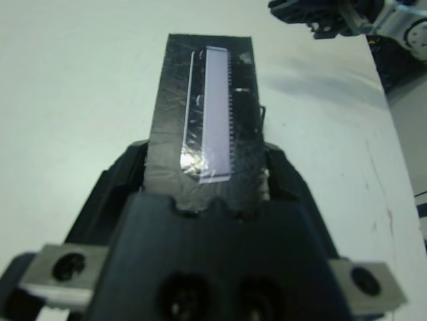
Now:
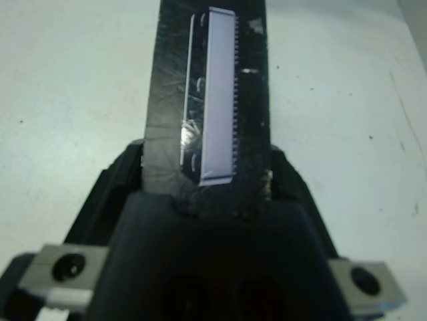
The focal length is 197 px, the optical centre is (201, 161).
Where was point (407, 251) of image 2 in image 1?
[361, 248]
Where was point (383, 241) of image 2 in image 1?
[340, 234]
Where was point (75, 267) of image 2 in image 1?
on the gripper
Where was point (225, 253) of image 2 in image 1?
on the gripper
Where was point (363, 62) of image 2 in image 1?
[344, 133]
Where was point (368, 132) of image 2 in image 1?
[339, 171]
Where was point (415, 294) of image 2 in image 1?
hidden
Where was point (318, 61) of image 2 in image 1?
[311, 127]
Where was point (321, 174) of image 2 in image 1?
hidden
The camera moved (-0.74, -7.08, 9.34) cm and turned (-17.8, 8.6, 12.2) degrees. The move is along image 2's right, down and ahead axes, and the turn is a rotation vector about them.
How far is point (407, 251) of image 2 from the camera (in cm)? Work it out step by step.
In image 1: (361, 248)
Lens distortion: too large to triangulate
Depth by eye ≈ 12.5 cm
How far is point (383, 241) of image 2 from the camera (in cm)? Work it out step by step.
In image 1: (340, 234)
Lens distortion: small
Without the rotation = (340, 234) rotated by (17.8, -8.6, -12.2) degrees = (300, 143)
Parallax in y = 143 - 241 = -98 px
Pixels from centre = 143 - 161 = -18 px
Depth = (focal length · move down - pixels from centre · move ahead) / parallax = (197 · (-7.08) - (-18) · 9.34) / (-98) = (-1394.76 - (-168.12)) / (-98) = -1226.64 / (-98) = 12.5 cm
